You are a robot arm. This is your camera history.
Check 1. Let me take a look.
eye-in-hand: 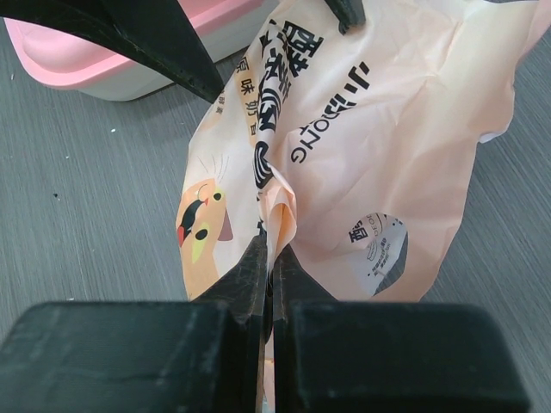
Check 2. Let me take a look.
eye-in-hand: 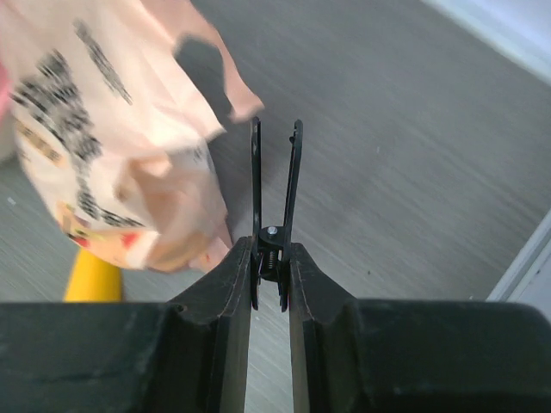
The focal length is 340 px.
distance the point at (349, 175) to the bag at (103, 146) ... 269 millimeters
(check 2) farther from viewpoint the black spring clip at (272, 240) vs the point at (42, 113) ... The point at (42, 113)
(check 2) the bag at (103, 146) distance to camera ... 214 millimeters
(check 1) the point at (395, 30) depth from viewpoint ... 154 millimeters
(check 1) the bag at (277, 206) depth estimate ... 127 millimeters
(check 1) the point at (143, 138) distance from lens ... 368 millimeters
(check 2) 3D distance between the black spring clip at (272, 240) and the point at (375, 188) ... 290 millimeters
